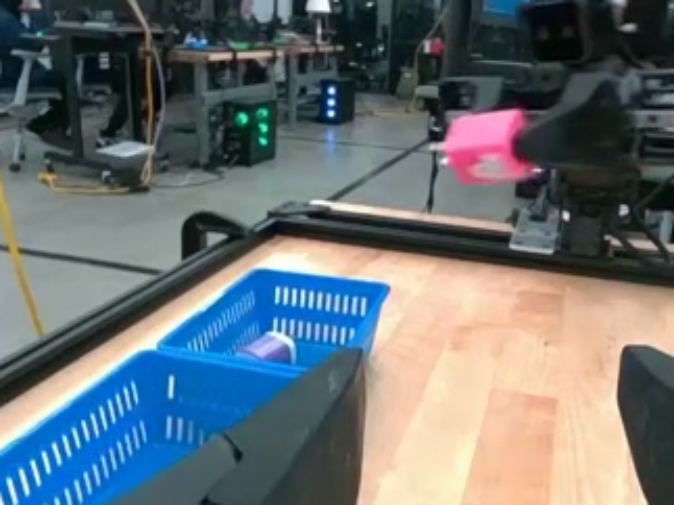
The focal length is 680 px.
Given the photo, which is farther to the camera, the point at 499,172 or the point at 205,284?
the point at 205,284

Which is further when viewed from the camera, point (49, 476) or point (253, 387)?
point (253, 387)

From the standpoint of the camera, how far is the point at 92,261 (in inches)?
104.33

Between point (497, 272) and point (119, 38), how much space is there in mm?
3363

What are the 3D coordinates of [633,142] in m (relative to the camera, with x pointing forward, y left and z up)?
(0.396, -0.183, 0.068)

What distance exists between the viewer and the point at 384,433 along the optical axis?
45.2 centimetres

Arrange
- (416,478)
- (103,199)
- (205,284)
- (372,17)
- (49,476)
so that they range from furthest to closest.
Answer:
1. (372,17)
2. (103,199)
3. (205,284)
4. (416,478)
5. (49,476)

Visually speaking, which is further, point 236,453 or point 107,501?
point 107,501

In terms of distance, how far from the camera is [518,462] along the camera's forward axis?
1.368 feet

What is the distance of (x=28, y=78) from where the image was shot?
3.727 m

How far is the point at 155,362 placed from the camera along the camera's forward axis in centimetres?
42.3

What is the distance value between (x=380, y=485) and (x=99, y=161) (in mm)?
3428

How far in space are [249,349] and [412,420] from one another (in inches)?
5.07

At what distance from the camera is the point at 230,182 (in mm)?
3782

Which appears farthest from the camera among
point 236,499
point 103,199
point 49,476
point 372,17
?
point 372,17

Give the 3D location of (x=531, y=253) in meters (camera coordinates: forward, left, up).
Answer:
(0.751, -0.222, -0.001)

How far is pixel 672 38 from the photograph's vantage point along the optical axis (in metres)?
0.457

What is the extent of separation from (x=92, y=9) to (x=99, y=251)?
159.4 cm

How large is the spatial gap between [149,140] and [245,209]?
0.893m

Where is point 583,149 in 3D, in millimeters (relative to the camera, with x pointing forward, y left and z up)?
(391, -148, 62)

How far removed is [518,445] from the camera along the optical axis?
0.434 meters

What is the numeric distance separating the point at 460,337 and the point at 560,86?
10.00 inches

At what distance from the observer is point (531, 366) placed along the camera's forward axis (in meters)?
0.535
